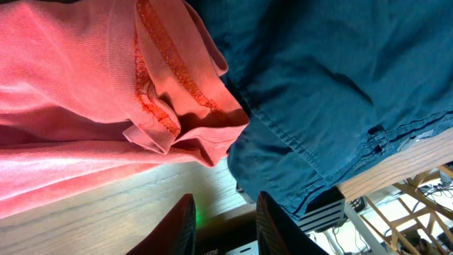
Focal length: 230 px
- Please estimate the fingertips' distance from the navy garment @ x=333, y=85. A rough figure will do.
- roughly 0.11 meters
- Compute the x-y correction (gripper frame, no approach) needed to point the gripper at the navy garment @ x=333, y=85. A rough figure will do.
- 0.07 meters right; 0.03 meters up
